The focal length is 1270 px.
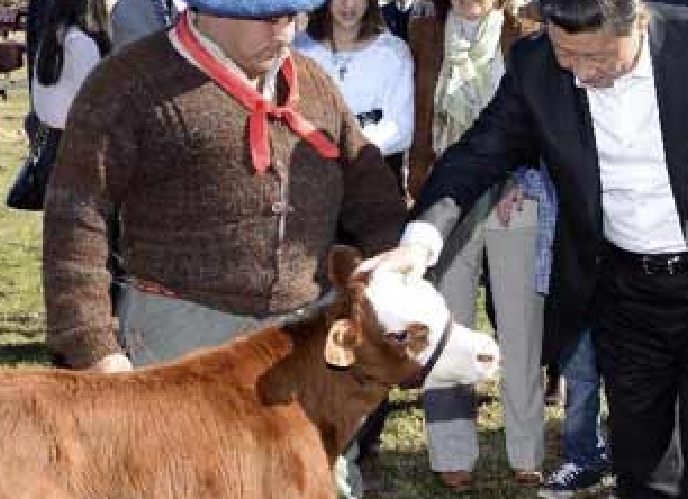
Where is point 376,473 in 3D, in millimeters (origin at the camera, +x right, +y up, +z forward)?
(167, -1141, 6456)

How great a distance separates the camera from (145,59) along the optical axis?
11.5 ft

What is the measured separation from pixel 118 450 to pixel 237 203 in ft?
2.74

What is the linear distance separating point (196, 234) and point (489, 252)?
263 centimetres

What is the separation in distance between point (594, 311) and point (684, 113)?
80 centimetres

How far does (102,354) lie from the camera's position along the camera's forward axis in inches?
136

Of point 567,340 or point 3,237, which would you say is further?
point 3,237

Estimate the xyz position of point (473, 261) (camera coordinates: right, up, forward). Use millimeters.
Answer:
(615, -59, 5992)

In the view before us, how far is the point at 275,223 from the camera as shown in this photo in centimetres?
366

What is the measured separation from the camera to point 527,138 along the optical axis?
4079 millimetres

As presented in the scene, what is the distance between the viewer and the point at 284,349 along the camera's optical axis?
3430mm

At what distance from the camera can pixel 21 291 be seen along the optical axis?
1085 cm

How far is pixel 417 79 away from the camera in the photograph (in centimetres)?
605

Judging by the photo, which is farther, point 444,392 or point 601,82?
point 444,392

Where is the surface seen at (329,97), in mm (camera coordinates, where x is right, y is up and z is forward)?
(-43, 459, 3850)

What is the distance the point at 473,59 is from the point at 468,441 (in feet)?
6.06

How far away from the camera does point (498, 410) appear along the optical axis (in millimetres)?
7433

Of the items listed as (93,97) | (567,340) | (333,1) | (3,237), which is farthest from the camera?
(3,237)

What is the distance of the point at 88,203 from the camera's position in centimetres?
347

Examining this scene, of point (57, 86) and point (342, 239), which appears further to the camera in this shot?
point (57, 86)

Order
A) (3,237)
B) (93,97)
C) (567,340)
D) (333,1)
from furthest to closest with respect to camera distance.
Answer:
(3,237) > (333,1) > (567,340) > (93,97)

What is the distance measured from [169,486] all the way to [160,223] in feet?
2.74

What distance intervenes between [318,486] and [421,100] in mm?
3042
